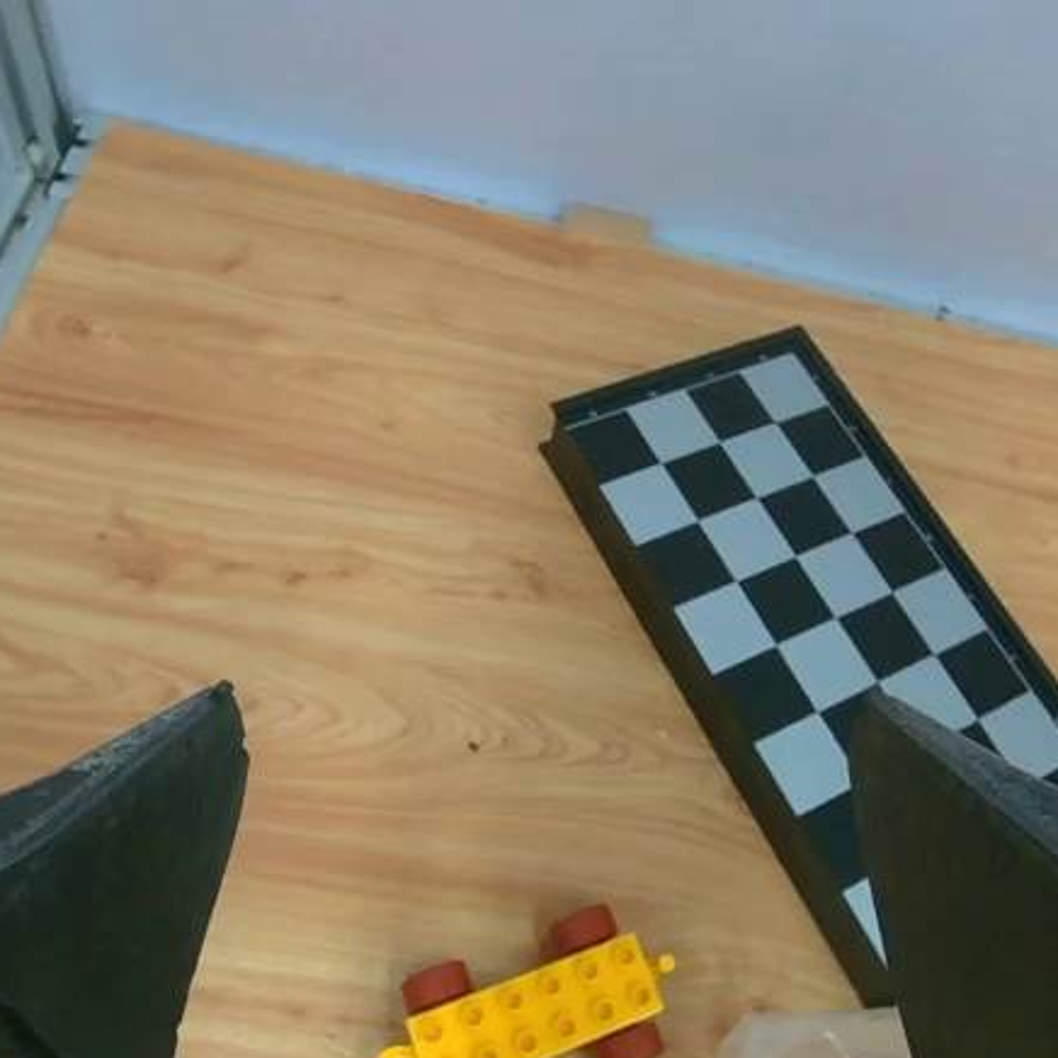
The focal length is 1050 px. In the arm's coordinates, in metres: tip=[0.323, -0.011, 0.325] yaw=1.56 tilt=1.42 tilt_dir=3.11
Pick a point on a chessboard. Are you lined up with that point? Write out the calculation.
Chessboard: pixel (814, 600)
Where the gripper would land if lowered straight down: (425, 1013)
Error right in the image ~ 0.168 m
Error up in the image ~ 0.187 m
Image right, in the arm's axes = (cos(yaw), sin(yaw)) = (cos(1.56), sin(1.56)) = (0.011, 1.000)
Image up, in the arm's axes = (-sin(yaw), cos(yaw)) = (-1.000, 0.011)
Move = error right * image right + error up * image up = 0.168 * (0.011, 1.000) + 0.187 * (-1.000, 0.011) = (-0.185, 0.170) m
New position = tip + move = (0.323, -0.011) + (-0.185, 0.170) = (0.138, 0.159) m
Distance to move = sqrt((-0.185)**2 + 0.170**2) = 0.251 m
Lined up (within 0.02 m)? 0.251 >= 0.02, so no
